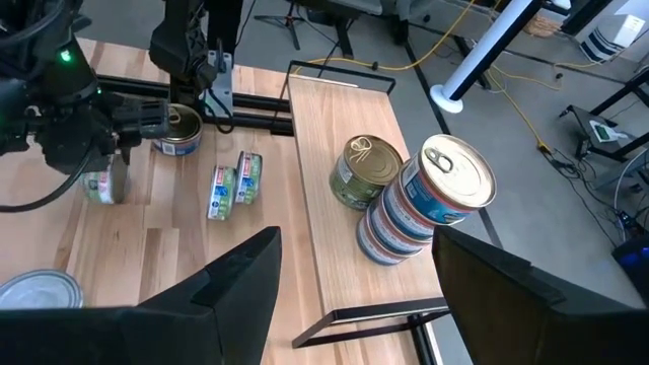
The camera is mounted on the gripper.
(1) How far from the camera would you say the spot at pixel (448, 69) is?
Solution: About 2.941 meters
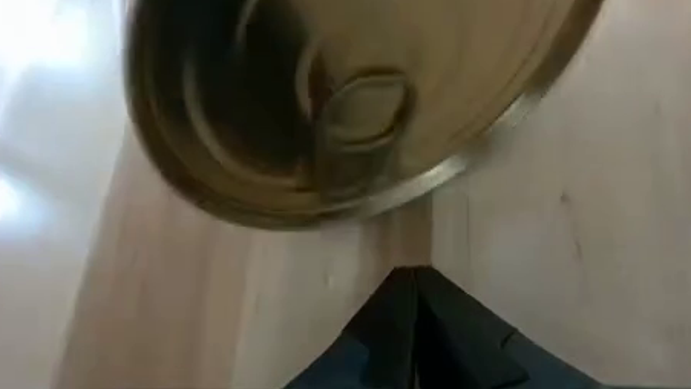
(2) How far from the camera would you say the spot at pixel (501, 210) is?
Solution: About 0.114 meters
